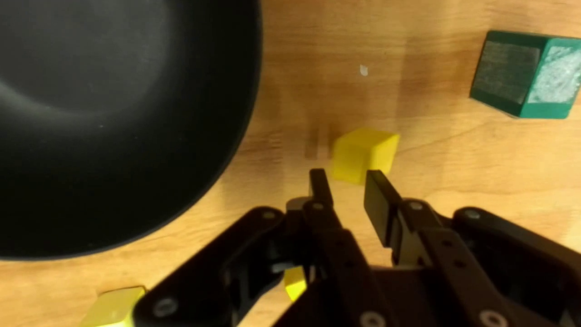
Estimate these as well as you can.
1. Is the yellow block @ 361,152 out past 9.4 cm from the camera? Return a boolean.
true
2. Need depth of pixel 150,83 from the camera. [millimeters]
165 mm
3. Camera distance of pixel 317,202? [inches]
5.1 in
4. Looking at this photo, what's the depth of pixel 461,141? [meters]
0.210 m
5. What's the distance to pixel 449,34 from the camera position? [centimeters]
17.9 cm
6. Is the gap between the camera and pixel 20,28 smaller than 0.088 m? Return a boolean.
false
